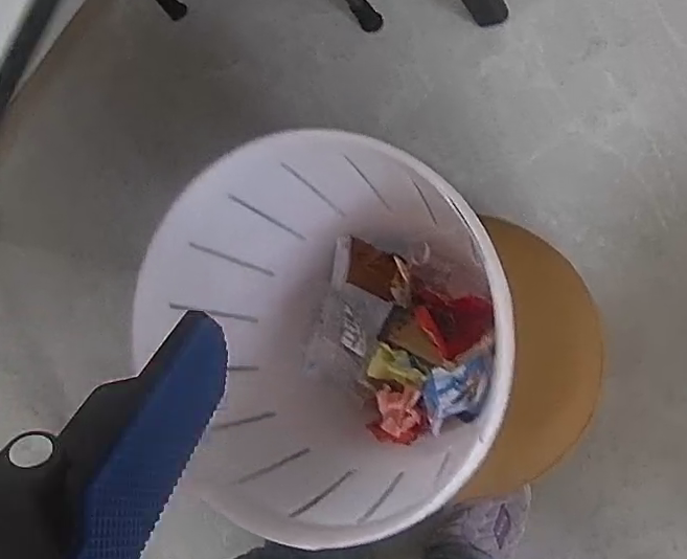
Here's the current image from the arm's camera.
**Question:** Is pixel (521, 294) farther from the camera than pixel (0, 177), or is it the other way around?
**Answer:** Pixel (0, 177).

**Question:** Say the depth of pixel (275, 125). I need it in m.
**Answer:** 1.019 m.

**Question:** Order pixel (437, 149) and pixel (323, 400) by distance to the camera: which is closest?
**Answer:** Pixel (323, 400).

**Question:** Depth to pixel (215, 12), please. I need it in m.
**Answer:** 1.106 m.

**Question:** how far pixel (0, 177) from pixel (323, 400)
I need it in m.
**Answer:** 1.124 m.

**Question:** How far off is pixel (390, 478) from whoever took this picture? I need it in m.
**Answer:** 0.455 m.

